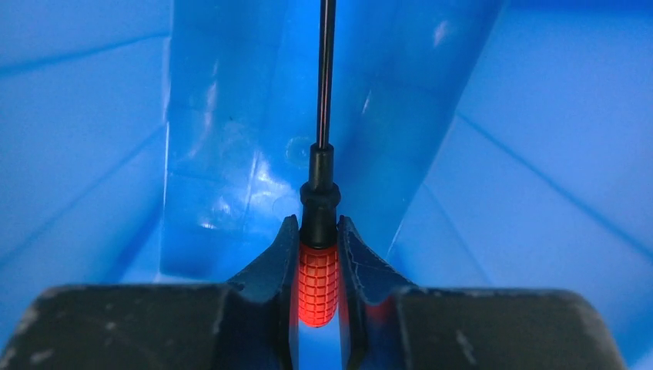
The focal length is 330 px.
What's the camera depth reading for pixel (x=289, y=153)? 6.4 in.
Depth to pixel (x=538, y=78), please. 4.3 in.
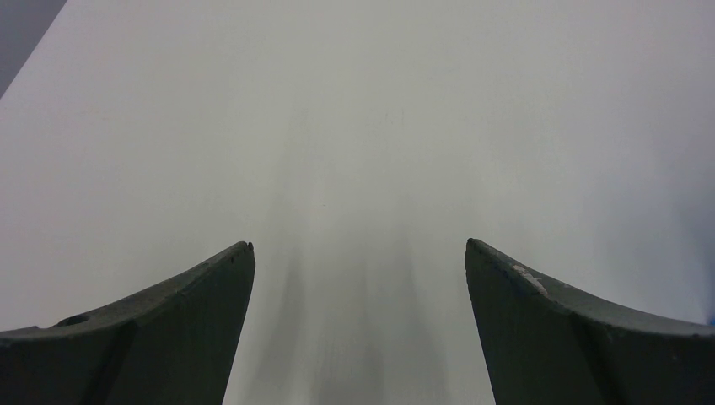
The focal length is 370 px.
What's the camera depth reading for pixel (x=153, y=305)? 3.3 in.
Depth to pixel (x=426, y=180), please. 9.0 in.
